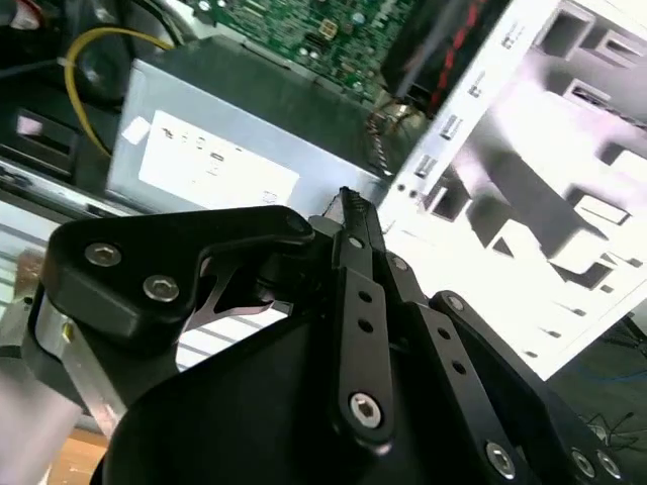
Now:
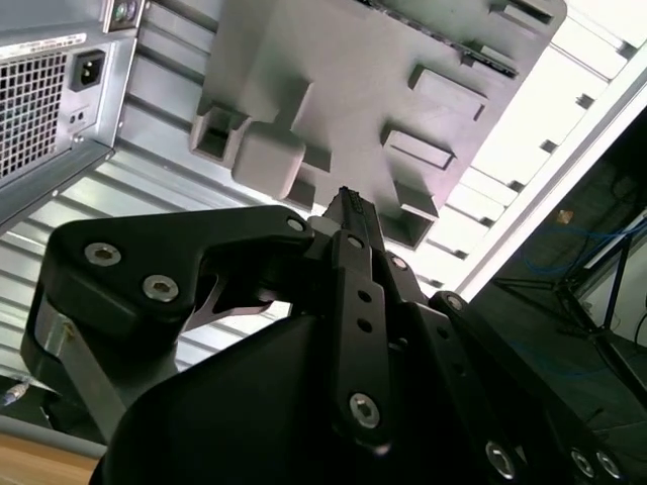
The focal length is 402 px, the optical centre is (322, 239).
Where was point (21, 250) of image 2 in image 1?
hidden
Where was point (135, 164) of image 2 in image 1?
hidden
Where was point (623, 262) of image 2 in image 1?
out of view
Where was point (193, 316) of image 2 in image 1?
on the gripper
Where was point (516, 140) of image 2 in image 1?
out of view
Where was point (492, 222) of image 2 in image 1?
[641, 263]
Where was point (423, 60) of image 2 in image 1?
[618, 140]
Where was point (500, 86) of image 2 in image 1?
out of view
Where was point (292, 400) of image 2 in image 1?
on the gripper
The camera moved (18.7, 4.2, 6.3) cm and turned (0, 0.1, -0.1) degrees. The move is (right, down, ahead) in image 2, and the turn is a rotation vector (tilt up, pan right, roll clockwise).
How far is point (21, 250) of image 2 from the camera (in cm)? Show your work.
Same point in image 1: hidden, so can't triangulate
Estimated depth ≈ 39.7 cm
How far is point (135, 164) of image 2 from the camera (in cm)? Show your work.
Same point in image 1: hidden, so can't triangulate
Estimated depth ≈ 34.4 cm
